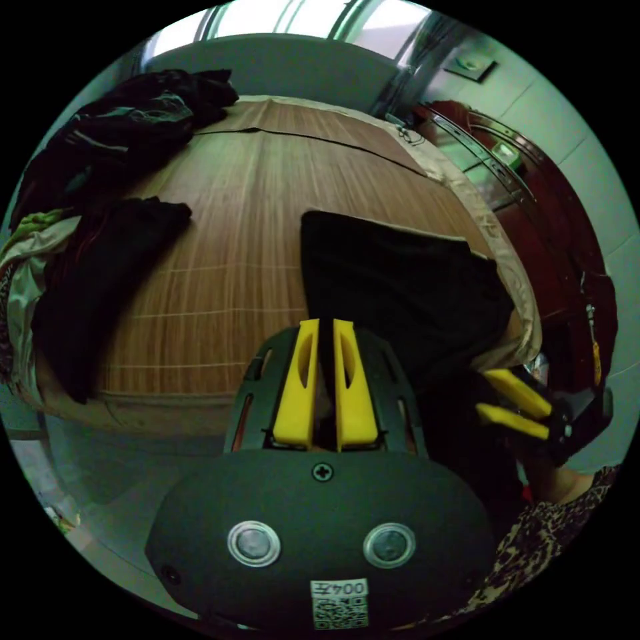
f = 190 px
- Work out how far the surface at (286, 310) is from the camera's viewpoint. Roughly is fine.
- 10in.
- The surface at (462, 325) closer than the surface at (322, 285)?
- No.
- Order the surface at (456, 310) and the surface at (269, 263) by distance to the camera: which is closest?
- The surface at (269, 263).
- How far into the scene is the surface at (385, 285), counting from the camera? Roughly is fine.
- 12in.
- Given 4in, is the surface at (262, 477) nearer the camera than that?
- Yes.
